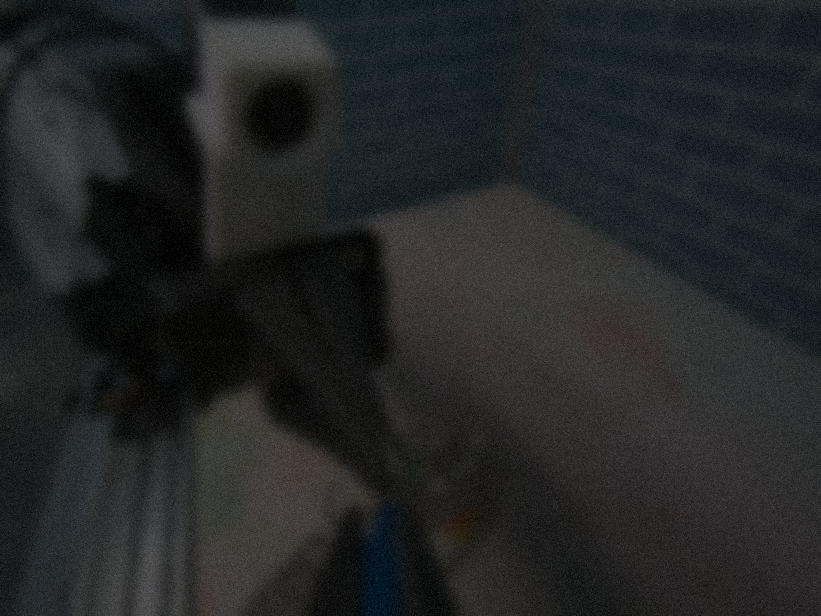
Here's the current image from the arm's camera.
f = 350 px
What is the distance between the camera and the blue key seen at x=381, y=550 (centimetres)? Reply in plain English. Relative to the camera, the blue key seen at x=381, y=550 sits at a depth of 7.3cm.
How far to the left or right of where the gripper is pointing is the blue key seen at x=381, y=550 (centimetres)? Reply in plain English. The off-center distance of the blue key seen at x=381, y=550 from the gripper centerline is 0.2cm to the right.
